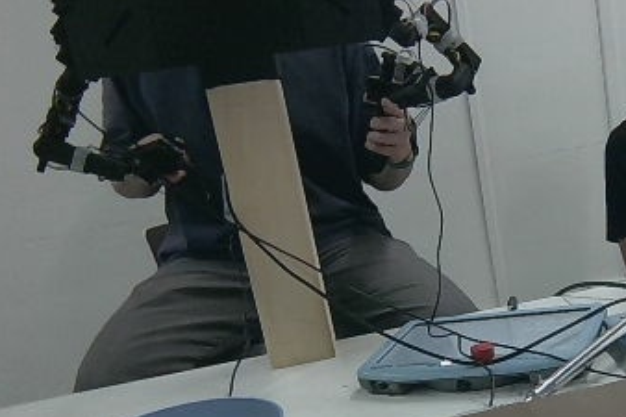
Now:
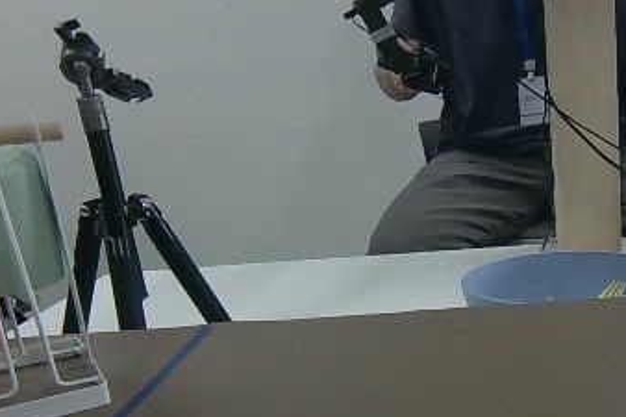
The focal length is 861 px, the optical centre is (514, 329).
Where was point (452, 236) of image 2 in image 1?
[168, 358]
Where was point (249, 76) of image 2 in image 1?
out of view
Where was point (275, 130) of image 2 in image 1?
[23, 240]
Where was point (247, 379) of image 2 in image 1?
out of view
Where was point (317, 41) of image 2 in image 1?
hidden
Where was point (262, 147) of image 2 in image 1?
[11, 259]
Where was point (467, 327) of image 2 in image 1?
out of view
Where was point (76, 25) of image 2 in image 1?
out of view
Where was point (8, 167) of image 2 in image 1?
out of view
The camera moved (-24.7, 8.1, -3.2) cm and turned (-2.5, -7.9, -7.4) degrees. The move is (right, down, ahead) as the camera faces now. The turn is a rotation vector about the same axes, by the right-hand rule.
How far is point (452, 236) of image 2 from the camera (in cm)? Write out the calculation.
Match in image 1: (168, 358)
Lens distortion: small
Corrected for the turn = (168, 358) rotated by (2.5, 7.9, 7.4) degrees = (301, 285)
Shift in x = 301 − 452 = -151 px
Pixels from centre = 301 − 514 = -213 px
Depth = (focal length × move right − pixels from centre × move ahead) / shift = (861 × (-24.7) − (-213) × (-3.2)) / (-151) = (-21266.7 − 681.6) / (-151) = -21948.3 / (-151) = 145.4 cm
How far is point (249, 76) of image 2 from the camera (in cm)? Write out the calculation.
Match in image 1: out of view, so can't triangulate
Estimated depth ≈ 237.9 cm
